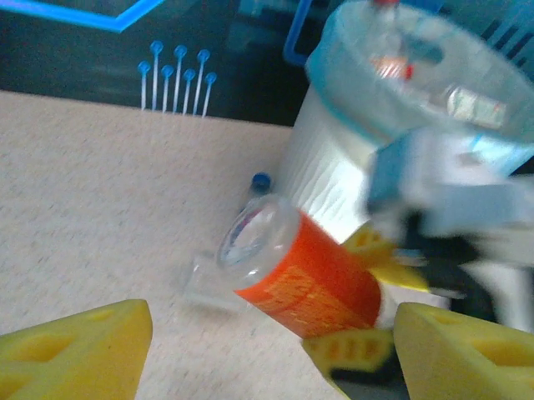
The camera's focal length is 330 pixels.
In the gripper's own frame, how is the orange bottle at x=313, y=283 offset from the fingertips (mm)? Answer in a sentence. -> In the end effector's own frame, reaching the orange bottle at x=313, y=283 takes a move of 21 mm right, 40 mm down and 60 mm forward.
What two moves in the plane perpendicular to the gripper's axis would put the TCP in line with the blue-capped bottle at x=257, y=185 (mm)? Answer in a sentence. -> The gripper should go 24 mm left and 143 mm down.
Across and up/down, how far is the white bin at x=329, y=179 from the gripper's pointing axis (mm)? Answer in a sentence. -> In the tool frame, pointing the fingers straight at the white bin at x=329, y=179 calls for a shift of 67 mm right and 78 mm down.
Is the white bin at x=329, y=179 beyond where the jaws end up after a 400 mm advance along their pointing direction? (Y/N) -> N
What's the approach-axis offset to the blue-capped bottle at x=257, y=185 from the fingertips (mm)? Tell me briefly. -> About 406 mm.
